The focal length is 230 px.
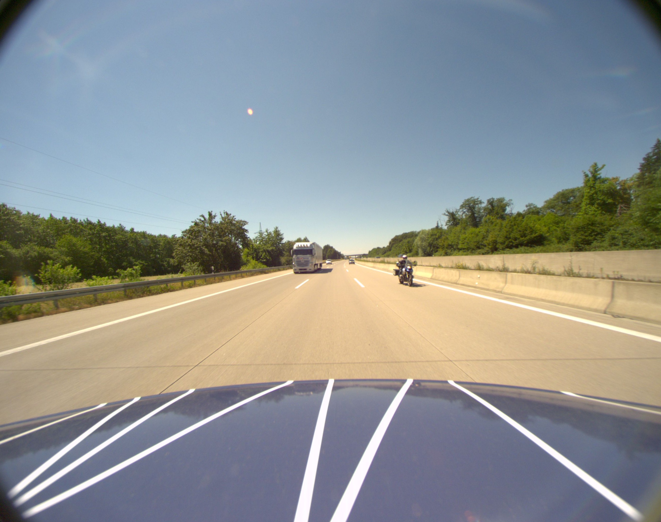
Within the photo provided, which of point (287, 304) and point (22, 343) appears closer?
point (22, 343)

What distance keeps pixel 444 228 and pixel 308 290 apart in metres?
73.7

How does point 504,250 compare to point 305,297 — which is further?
point 504,250

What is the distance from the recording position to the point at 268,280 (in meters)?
20.1

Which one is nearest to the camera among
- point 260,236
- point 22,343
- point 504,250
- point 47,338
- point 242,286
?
point 22,343

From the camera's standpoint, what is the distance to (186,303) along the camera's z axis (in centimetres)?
973

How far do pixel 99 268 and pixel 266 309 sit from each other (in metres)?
90.5

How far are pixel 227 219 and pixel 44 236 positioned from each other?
6429 centimetres

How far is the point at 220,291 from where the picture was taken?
43.2ft

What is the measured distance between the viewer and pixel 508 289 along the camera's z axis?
911 cm

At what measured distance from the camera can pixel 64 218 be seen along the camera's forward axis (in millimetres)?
70923

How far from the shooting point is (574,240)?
2920 cm

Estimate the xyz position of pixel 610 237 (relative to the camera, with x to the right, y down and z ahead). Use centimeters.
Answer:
(3124, -293, 2599)

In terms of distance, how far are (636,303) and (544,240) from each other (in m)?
46.3

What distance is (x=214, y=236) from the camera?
27.5m

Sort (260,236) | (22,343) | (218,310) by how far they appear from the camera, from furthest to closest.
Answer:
(260,236)
(218,310)
(22,343)

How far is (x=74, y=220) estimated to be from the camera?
69860mm

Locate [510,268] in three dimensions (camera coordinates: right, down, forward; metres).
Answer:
(9.29, 0.25, 12.07)

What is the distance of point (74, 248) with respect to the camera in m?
60.1

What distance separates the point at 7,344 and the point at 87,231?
95.4 metres

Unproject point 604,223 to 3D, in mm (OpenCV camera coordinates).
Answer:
(32148, -4671, 27356)

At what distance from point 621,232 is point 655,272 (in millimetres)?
29802

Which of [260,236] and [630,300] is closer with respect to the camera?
[630,300]
